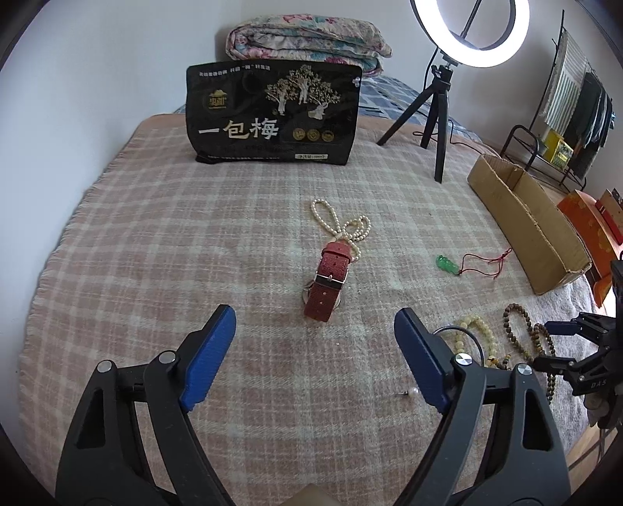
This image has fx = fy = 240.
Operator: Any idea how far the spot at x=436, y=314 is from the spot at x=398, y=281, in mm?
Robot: 50 millimeters.
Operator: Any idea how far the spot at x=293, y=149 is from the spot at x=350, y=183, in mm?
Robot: 91 millimeters.
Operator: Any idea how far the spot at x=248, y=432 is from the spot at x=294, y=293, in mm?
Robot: 121 millimeters.
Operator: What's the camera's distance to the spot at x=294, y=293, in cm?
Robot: 20.1 centimeters.
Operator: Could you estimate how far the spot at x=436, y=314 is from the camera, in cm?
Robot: 19.7 centimeters.
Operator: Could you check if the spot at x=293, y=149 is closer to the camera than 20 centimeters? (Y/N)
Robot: N.
